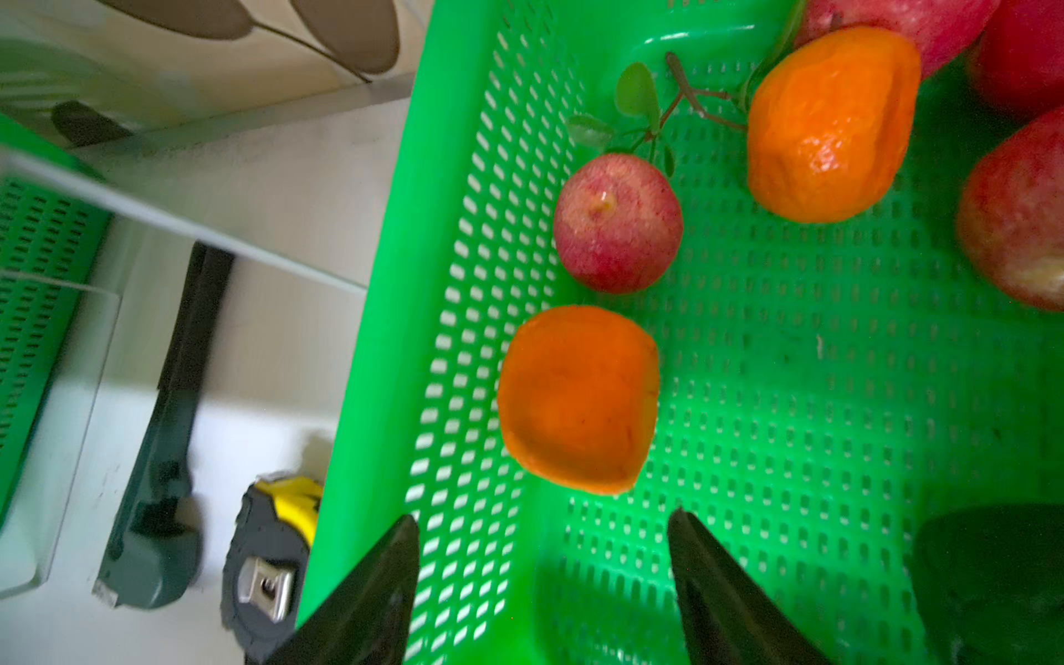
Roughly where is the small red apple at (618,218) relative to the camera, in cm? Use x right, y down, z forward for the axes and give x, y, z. (2.8, -3.8, 14.3)
